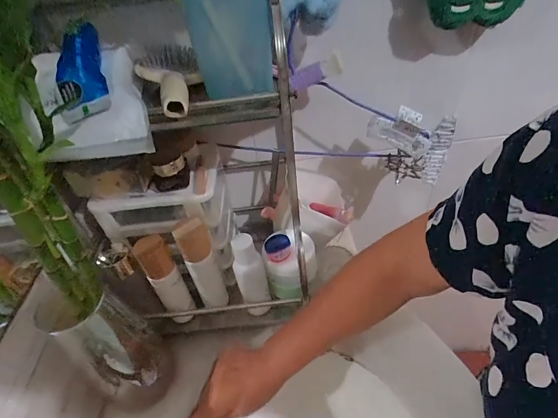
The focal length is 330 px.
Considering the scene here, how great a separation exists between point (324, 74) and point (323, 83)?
0.02m

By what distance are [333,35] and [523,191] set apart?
1.004 feet

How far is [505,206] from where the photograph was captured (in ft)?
0.75

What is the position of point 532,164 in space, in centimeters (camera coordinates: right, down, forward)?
(16.3, -2.9, 21.0)

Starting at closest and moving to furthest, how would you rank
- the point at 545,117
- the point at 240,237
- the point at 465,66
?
1. the point at 545,117
2. the point at 240,237
3. the point at 465,66

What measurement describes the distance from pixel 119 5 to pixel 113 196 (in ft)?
0.74

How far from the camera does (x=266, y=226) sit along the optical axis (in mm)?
686

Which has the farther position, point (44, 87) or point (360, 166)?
point (360, 166)

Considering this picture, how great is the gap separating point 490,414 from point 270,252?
28.0 cm

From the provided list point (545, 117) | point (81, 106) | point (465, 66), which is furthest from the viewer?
point (465, 66)

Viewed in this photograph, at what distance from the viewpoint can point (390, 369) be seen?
0.47 meters

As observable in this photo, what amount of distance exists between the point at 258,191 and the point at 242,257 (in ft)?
0.62

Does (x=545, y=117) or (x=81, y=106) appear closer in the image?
(x=545, y=117)

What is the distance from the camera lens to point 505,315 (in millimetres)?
251

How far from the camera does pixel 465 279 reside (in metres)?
0.28

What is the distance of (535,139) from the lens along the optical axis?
0.21m

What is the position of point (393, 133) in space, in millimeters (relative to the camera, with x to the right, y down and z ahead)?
(162, -107, 465)

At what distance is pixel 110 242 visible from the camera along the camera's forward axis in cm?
46.9

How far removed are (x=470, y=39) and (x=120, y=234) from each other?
55.6 centimetres

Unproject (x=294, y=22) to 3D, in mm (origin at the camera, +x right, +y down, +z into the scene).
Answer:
(19, -228, 401)

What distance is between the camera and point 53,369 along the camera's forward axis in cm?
37.8

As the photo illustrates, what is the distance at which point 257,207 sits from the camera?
62.2cm

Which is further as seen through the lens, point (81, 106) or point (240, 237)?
point (240, 237)
